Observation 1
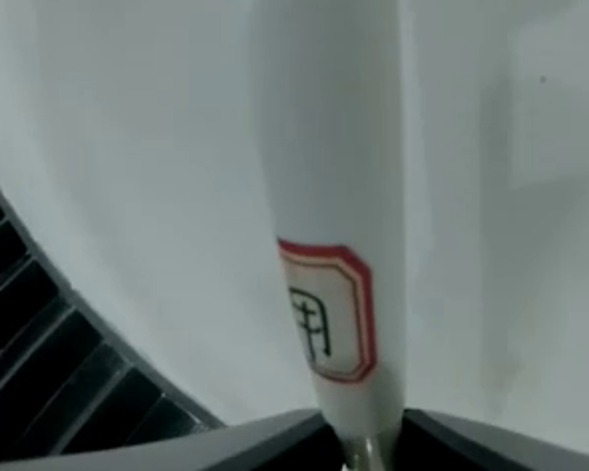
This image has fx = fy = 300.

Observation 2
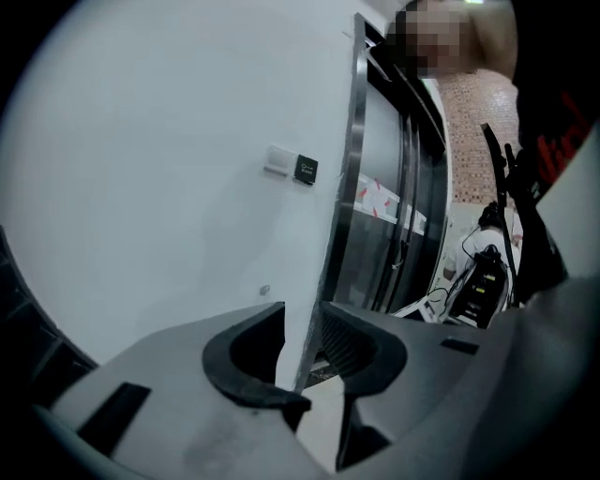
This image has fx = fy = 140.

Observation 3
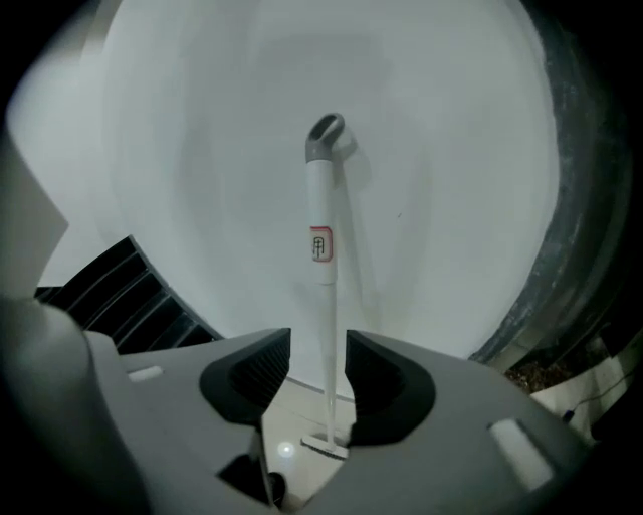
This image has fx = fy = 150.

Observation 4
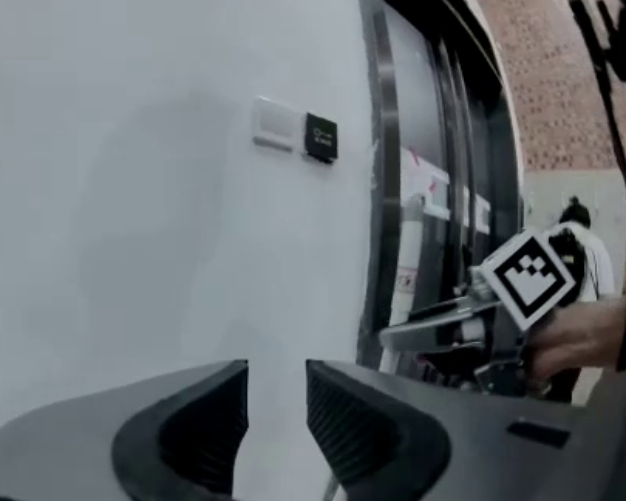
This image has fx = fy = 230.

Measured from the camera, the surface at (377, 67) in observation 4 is 53cm away.
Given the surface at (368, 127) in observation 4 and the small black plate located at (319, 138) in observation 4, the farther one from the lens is the surface at (368, 127) in observation 4.
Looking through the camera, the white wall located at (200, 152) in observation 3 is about 16cm away.
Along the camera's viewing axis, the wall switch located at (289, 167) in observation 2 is 44cm out.
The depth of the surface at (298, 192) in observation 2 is 48cm.
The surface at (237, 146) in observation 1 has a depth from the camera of 12cm.
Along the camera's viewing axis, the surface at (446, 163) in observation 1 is 7cm out.
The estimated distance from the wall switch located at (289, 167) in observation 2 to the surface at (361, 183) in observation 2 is 61cm.
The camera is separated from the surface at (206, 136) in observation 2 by 31cm.
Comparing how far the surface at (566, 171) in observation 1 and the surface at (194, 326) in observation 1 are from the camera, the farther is the surface at (194, 326) in observation 1.
